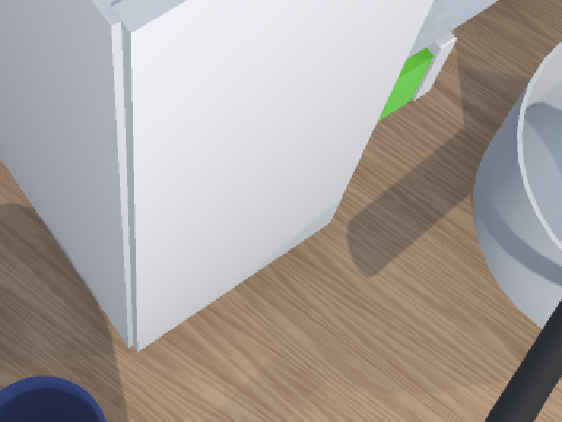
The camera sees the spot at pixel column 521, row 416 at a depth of 65 centimetres.
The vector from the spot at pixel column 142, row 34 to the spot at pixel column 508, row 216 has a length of 44 centimetres.
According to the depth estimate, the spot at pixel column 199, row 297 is 75 centimetres from the camera.
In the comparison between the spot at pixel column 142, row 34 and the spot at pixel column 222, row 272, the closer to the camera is the spot at pixel column 142, row 34.
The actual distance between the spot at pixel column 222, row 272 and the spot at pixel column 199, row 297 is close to 3 centimetres.
